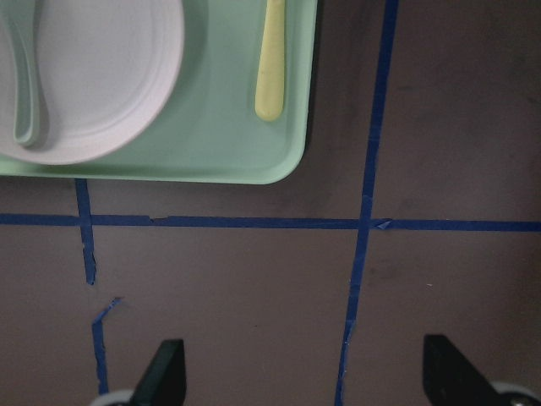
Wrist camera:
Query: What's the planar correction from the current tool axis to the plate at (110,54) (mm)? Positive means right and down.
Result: (-134, -155)
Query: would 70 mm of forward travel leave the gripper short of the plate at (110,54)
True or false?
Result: True
